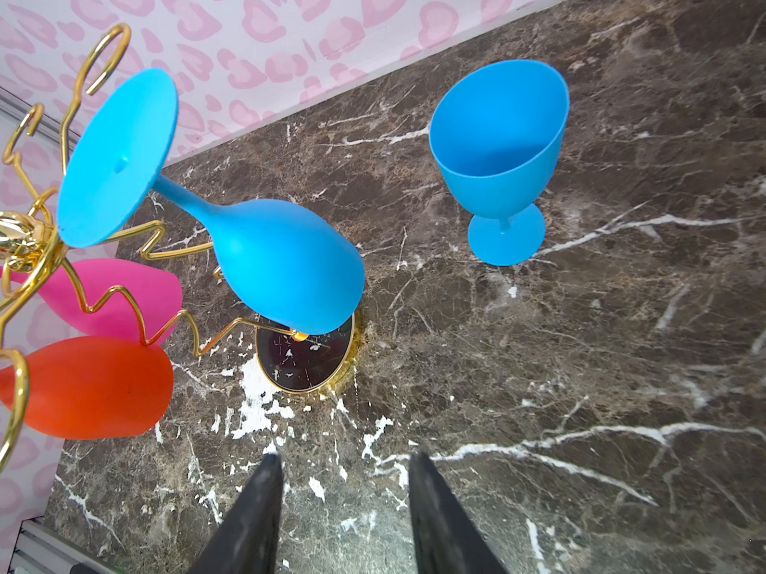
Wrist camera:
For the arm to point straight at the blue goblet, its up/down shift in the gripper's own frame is 6.7 centimeters up.
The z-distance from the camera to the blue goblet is 27.2 centimeters.
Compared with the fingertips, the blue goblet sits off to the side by 13.7 centimeters to the right.
